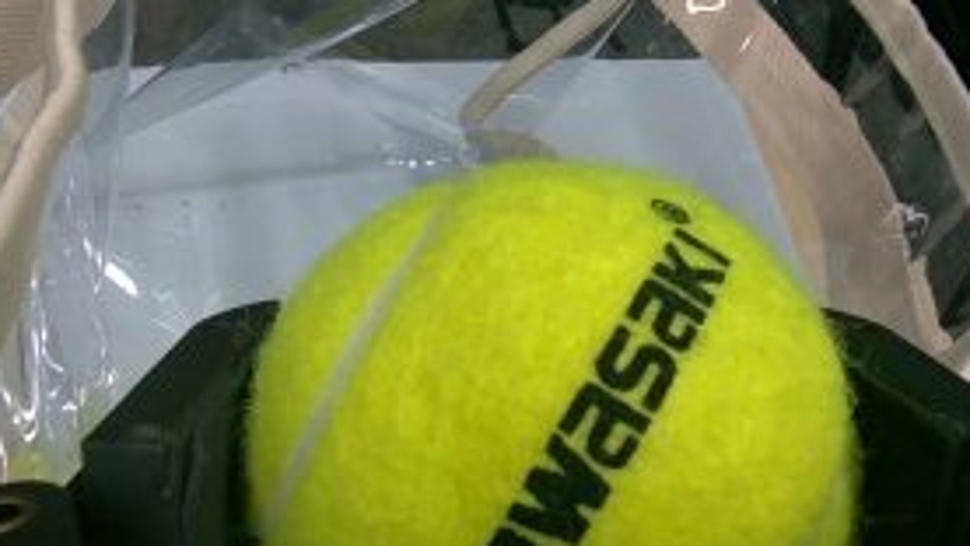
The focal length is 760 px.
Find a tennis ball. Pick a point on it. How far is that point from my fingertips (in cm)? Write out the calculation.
Where the fingertips would meet: at (528, 351), depth ≈ 11.2 cm
Tennis ball: at (555, 439), depth ≈ 6.3 cm
Ahead = object depth − fingertip depth = 6.3 − 11.2 = -4.9 cm
Right of the fingertips ≈ -0.2 cm
Down from the fingertips ≈ 0.4 cm
Total distance = √(ahead² + right² + down²) = √((-4.9)² + (-0.2)² + 0.4²) = 4.9 cm
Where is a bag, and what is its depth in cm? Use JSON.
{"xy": [57, 292], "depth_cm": 29.4}
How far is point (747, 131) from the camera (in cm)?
41.5
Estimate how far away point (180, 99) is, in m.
0.275
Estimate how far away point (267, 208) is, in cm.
33.4
